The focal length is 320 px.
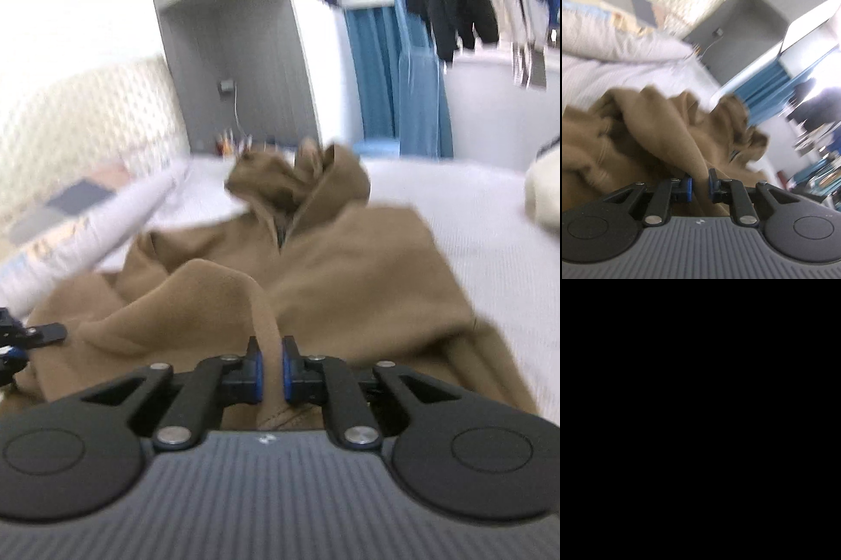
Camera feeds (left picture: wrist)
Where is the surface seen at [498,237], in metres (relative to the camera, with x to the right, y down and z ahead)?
(0.333, -0.062, 0.403)

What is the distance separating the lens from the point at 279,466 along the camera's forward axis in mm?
51

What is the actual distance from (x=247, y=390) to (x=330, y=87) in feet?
5.943

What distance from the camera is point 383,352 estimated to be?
245 mm

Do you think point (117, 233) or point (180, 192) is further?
point (180, 192)

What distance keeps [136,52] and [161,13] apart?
0.772 ft

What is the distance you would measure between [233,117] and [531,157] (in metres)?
2.053

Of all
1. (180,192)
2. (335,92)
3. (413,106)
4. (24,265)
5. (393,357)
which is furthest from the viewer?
(335,92)

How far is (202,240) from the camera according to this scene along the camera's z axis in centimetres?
55.4

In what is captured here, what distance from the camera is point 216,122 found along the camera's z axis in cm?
147.4

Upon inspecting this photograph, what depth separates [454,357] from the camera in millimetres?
236

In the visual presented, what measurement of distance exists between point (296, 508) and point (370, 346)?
0.220 m

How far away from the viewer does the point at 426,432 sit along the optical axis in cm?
5.6

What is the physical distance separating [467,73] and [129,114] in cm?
204.7

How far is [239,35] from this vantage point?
1275 millimetres

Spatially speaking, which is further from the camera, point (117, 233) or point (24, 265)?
point (117, 233)

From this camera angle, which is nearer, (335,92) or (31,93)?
(31,93)

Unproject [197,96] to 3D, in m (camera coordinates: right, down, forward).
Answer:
(-0.396, -0.881, 1.324)

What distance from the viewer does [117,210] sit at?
65.8cm

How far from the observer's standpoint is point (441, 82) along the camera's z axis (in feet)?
5.103

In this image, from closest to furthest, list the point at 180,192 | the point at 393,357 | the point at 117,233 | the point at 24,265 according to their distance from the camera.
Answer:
the point at 393,357 < the point at 24,265 < the point at 117,233 < the point at 180,192

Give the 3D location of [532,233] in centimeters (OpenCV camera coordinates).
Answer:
(40.0, -6.9, 38.8)

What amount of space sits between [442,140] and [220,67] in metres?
1.492
